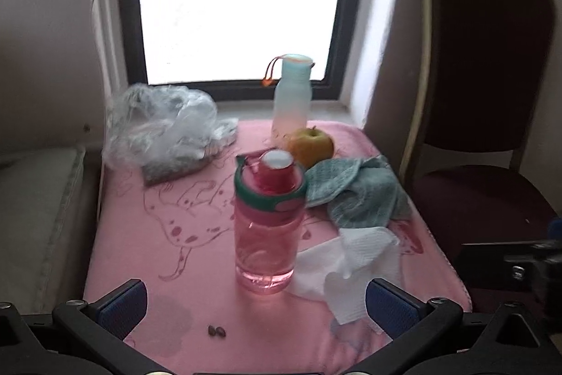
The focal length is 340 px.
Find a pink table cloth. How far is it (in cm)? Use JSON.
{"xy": [147, 218], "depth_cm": 47.4}
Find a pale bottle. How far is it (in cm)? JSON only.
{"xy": [291, 95], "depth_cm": 56.0}
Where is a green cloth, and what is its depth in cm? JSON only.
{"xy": [361, 195], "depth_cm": 46.3}
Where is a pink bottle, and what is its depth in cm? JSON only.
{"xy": [268, 227], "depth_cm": 30.6}
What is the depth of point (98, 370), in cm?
5.9
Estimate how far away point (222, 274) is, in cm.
41.6
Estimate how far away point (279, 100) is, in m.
0.579
